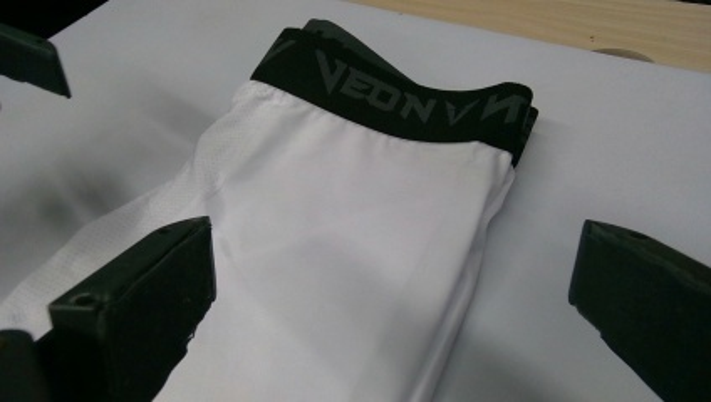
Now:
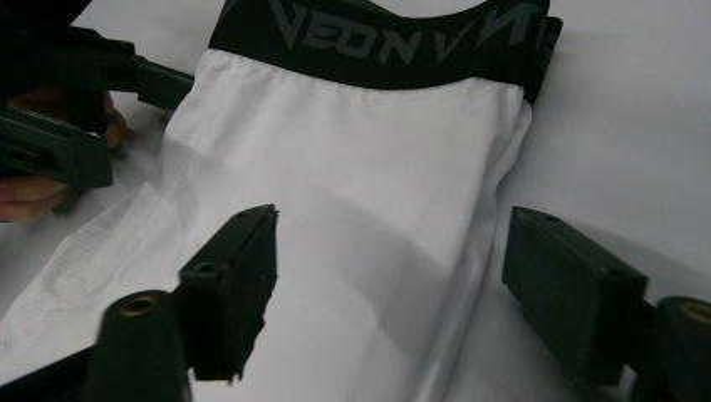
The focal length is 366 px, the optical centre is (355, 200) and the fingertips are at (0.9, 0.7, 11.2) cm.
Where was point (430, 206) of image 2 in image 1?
[436, 235]
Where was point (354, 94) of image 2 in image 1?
[379, 138]
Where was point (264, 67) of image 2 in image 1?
[303, 104]
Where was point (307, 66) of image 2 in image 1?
[342, 109]
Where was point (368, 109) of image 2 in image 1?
[389, 152]
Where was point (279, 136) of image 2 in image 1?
[310, 162]
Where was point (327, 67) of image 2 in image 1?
[359, 113]
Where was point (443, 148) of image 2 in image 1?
[449, 190]
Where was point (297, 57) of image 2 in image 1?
[334, 101]
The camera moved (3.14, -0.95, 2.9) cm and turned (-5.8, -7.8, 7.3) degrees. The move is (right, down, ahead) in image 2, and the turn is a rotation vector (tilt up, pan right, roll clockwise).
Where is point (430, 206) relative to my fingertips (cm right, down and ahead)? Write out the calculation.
Same point in image 1: (436, 235)
Lens distortion: small
Without the rotation = (436, 235) rotated by (5.8, 7.8, -7.3) degrees = (491, 184)
Shift in x = 491 - 430 = 61 px
Pixels from centre = 491 - 355 = 136 px
Depth = (focal length · move right - pixels from centre · move ahead) / shift = (366 · 3.14 - 136 · 2.9) / 61 = (1149.24 - 394.4) / 61 = 754.84 / 61 = 12.4 cm
Right of the camera = (x - centre x) · depth / focal length = (430 - 355) · 12.4 / 366 = 2.5 cm
Down from the camera = (y - centre y) · depth / focal length = (206 - 200) · 12.4 / 366 = 0.2 cm
From the fingertips = (right, down, depth) - fingertips = (2.5, 0.2, 12.4) - (0.9, 0.7, 11.2) = (1.6, -0.5, 1.2) cm
Would the fingertips close on that exact spot? maybe
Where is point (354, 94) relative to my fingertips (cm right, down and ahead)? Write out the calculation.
Same point in image 1: (379, 138)
Lens distortion: small
Without the rotation = (379, 138) rotated by (5.8, 7.8, -7.3) degrees = (420, 92)
Shift in x = 420 - 354 = 66 px
Pixels from centre = 420 - 355 = 65 px
Depth = (focal length · move right - pixels from centre · move ahead) / shift = (366 · 3.14 - 65 · 2.9) / 66 = (1149.24 - 188.5) / 66 = 960.74 / 66 = 14.6 cm
Right of the camera = (x - centre x) · depth / focal length = (354 - 355) · 14.6 / 366 = 0.0 cm
Down from the camera = (y - centre y) · depth / focal length = (94 - 200) · 14.6 / 366 = -4.2 cm
From the fingertips = (right, down, depth) - fingertips = (0.0, -4.2, 14.6) - (0.9, 0.7, 11.2) = (-0.9, -4.9, 3.4) cm
Would the fingertips close on that exact spot? no
